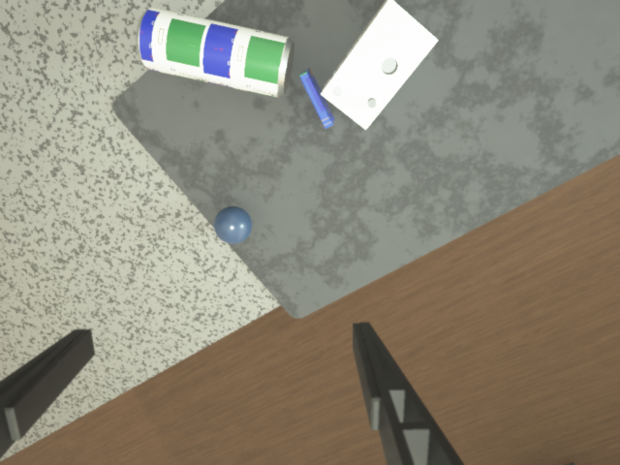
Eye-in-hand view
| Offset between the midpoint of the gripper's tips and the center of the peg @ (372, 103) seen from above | 48 millimeters |
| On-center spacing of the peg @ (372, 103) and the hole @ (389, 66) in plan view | 31 millimeters |
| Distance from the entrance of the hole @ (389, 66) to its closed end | 18 millimeters |
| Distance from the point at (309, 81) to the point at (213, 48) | 89 millimeters |
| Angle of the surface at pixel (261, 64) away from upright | 85° |
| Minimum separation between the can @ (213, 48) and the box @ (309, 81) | 10 millimeters |
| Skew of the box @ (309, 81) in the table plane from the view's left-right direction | 63° |
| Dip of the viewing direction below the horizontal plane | 62° |
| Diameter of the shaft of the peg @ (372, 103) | 7 millimeters |
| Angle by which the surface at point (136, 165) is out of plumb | 90° |
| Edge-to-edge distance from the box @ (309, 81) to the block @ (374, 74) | 7 millimeters |
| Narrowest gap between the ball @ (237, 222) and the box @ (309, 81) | 131 millimeters |
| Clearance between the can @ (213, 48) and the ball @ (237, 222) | 128 millimeters |
